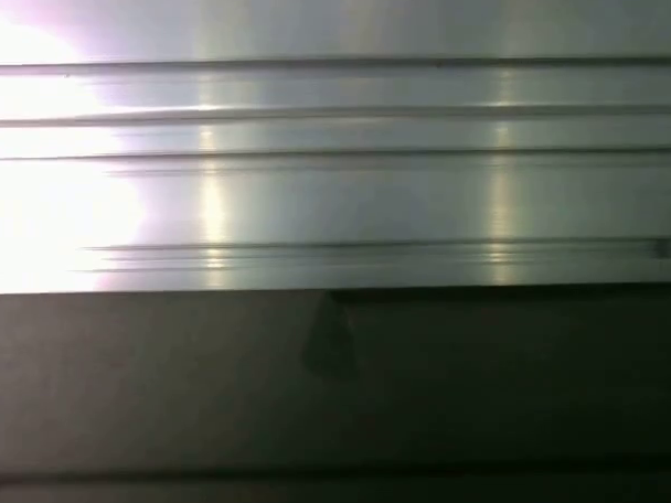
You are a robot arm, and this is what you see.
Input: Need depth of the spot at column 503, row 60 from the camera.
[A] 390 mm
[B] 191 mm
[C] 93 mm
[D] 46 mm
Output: [B] 191 mm
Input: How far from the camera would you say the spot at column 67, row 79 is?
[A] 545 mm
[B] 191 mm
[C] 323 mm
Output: [B] 191 mm
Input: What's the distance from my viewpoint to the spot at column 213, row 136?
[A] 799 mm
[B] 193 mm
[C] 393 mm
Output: [B] 193 mm
